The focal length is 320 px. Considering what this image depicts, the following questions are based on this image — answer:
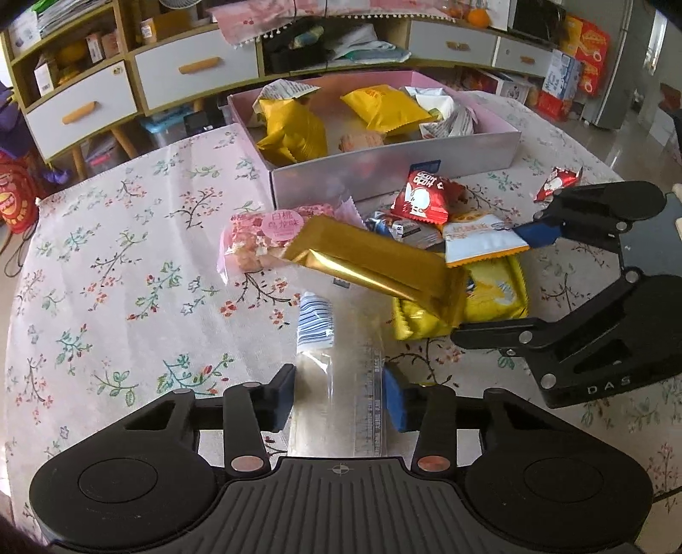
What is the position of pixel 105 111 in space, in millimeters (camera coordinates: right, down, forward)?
(-687, -531, 621)

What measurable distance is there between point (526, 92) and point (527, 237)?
1.614 m

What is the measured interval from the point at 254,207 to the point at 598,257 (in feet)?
0.996

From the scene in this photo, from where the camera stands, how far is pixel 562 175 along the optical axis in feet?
0.768

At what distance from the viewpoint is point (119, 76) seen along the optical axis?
0.567 m

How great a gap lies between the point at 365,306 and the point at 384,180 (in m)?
0.107

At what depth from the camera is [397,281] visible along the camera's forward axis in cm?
16.3

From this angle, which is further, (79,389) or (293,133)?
(293,133)

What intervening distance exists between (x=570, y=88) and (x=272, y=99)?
175.6 cm

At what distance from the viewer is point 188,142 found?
315mm

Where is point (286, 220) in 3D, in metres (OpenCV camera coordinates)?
(-0.035, -0.047, 0.196)

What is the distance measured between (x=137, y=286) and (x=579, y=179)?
1.319 ft

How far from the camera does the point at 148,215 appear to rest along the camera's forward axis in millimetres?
242

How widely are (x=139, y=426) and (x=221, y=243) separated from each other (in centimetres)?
15.5

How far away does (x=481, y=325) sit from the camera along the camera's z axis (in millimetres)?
154

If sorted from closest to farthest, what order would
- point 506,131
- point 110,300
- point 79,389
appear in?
1. point 79,389
2. point 110,300
3. point 506,131

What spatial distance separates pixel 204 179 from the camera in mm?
268

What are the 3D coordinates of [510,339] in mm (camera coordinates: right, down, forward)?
(81, 22, 137)

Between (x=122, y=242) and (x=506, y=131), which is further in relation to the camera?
(x=506, y=131)

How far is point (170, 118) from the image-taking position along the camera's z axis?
2.599 ft

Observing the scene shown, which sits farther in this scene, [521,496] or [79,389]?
[79,389]

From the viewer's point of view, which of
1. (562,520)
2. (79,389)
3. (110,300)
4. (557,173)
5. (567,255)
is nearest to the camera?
(562,520)

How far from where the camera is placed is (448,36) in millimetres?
869
